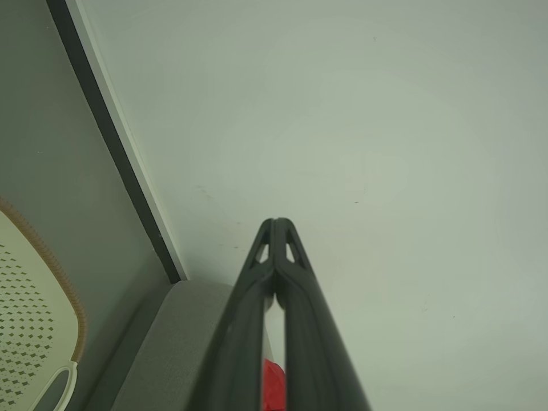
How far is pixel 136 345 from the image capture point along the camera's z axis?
0.612m

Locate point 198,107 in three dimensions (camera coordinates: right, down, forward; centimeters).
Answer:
(-15.5, -20.5, 58.1)

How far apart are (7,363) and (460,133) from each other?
2.787ft

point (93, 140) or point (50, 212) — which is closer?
point (50, 212)

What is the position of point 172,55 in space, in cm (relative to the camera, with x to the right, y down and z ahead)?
(-19.3, -28.8, 53.1)

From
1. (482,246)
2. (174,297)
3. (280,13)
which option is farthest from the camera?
(174,297)

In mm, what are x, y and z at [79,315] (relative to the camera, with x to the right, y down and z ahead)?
(-280, 159, 379)

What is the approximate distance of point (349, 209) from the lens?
638 mm

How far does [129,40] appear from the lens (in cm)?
51.8

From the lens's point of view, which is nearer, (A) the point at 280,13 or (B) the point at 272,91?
(A) the point at 280,13

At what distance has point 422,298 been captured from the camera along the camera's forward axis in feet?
2.423

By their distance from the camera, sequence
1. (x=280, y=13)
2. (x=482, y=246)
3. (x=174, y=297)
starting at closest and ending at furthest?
(x=280, y=13) < (x=482, y=246) < (x=174, y=297)

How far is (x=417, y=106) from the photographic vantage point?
1.704 ft

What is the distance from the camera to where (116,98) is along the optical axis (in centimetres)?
57.5

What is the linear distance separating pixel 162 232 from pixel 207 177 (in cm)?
22.6

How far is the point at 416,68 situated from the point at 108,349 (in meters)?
0.902

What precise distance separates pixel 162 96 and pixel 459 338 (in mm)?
1037

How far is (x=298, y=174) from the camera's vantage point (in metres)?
0.653

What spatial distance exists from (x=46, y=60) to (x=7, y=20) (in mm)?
85

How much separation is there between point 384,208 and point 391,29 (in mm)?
349

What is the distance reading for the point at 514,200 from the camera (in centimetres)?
57.0

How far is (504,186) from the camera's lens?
0.558 m

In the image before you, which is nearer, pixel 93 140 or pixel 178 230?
pixel 93 140
